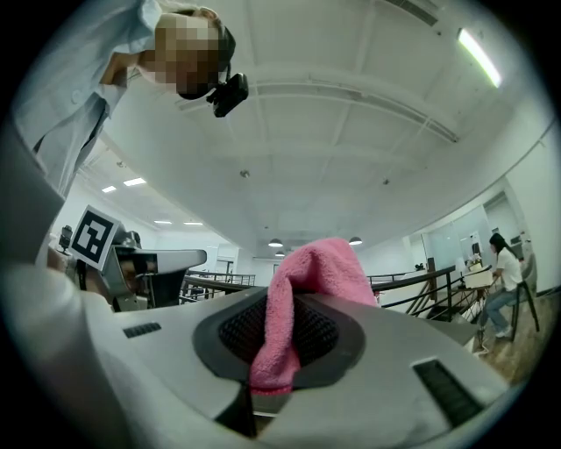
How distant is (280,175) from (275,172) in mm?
179

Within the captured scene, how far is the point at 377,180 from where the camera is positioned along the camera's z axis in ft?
10.111

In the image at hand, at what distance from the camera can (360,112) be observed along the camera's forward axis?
5.503 feet

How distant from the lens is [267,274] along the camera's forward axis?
688.9 centimetres

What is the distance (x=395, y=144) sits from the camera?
2.044m

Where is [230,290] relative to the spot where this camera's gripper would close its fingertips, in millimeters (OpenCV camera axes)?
(-466, 580, 962)

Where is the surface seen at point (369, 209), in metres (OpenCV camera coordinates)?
(3.191, -0.431, 4.316)

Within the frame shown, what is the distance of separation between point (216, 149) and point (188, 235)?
4854mm

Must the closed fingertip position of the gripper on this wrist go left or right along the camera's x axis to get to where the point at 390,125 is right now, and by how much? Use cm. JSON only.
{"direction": "right", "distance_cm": 204.4}

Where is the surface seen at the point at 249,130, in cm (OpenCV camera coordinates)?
(-62.1, -171.1, 216.5)

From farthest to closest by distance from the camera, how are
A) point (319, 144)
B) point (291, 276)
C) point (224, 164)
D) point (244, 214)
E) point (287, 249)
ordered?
point (287, 249) → point (244, 214) → point (224, 164) → point (319, 144) → point (291, 276)

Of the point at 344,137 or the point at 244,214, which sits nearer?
the point at 344,137

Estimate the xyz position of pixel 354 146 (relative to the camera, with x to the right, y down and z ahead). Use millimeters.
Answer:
(1512, -1552, 2351)

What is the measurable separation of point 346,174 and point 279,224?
3.424m

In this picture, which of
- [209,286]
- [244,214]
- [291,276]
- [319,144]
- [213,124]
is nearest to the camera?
[291,276]

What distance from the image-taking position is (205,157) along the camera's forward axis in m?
2.473

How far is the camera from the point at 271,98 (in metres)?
1.625

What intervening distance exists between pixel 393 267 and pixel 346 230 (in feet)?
8.545

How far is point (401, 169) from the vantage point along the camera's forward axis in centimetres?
259.5

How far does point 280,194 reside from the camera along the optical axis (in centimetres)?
396.6

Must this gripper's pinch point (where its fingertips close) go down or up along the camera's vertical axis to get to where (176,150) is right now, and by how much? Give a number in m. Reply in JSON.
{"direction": "up", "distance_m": 1.268}

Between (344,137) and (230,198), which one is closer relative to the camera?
(344,137)

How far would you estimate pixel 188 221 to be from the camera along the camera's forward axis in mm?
5153

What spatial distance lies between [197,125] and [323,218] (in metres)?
4.883

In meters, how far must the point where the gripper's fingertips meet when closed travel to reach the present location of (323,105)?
2.584

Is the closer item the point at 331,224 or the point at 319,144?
the point at 319,144

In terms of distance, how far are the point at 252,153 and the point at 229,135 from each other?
60.8cm
